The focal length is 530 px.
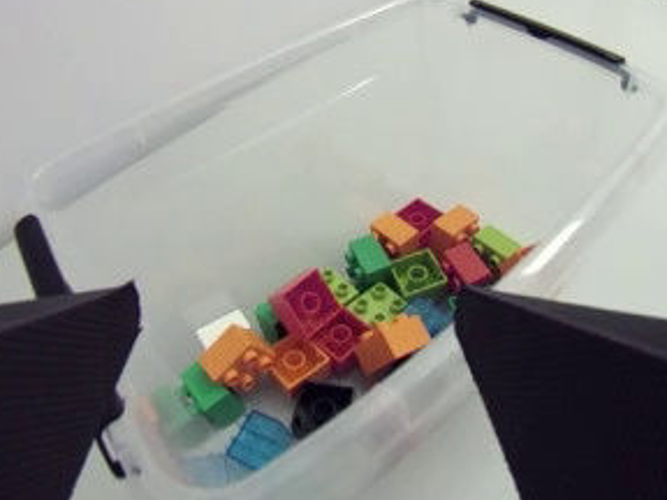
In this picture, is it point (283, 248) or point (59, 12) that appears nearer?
point (283, 248)

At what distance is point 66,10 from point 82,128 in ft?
0.39

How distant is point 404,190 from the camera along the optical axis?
39.0 cm

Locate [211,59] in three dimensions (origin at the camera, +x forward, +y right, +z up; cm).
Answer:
(52.5, -13.0, 20.3)

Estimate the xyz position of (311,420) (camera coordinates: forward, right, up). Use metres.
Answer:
(0.289, -0.011, -0.098)

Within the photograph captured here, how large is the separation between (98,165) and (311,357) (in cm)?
17.1

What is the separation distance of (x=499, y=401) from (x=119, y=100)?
0.48 m

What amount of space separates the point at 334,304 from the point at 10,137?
32.7 cm

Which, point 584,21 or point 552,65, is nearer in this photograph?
point 552,65

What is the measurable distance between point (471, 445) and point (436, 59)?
24.7 centimetres

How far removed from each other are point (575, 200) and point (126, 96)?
0.41 m

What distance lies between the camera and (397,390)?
0.14 metres

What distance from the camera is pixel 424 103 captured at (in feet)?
1.15

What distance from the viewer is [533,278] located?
0.16 m

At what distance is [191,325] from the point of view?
0.32 meters

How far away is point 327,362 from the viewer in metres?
0.31

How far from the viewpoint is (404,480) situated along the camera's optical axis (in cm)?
28.5

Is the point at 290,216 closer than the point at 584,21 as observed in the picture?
Yes

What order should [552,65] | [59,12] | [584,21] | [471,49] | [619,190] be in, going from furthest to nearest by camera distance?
[584,21] > [59,12] > [471,49] > [552,65] > [619,190]

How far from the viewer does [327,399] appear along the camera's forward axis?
29.5 cm

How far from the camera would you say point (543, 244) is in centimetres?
16.7

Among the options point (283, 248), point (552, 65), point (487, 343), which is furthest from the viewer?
point (283, 248)

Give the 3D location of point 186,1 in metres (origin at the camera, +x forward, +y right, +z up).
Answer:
(0.465, -0.146, 0.245)
